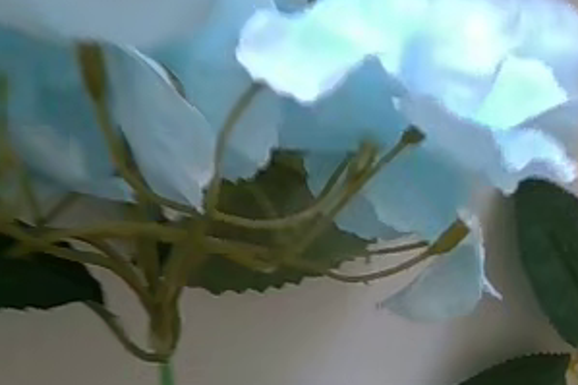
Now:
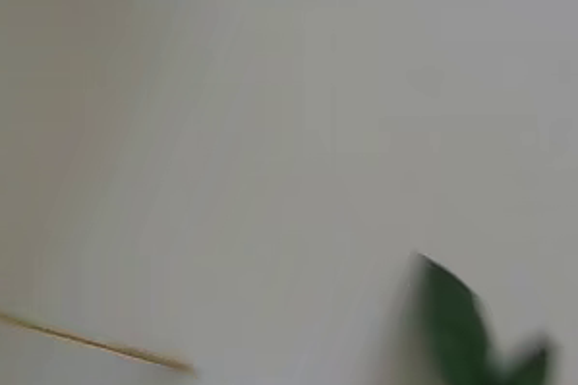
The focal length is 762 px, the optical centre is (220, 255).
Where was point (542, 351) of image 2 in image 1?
out of view
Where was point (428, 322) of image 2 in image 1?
[525, 246]
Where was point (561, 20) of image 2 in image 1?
out of view
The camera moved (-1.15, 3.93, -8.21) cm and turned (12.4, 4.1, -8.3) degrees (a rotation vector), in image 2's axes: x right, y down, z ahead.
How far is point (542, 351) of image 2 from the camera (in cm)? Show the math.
Same point in image 1: out of view, so can't triangulate
Estimated depth ≈ 37.6 cm
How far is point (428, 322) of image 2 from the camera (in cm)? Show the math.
Same point in image 1: (525, 246)
Lens distortion: small
Corrected for the turn = (525, 246) rotated by (-12.4, -4.1, 8.3) degrees = (457, 452)
Shift in y = 452 − 322 = 130 px
Pixels from centre = 452 − 255 = 197 px
Depth = (focal length × move down − pixels from centre × move ahead) / shift = (762 × 3.93 − 197 × (-8.21)) / 130 = (2994.66 − (-1617.37)) / 130 = 4612.03 / 130 = 35.5 cm
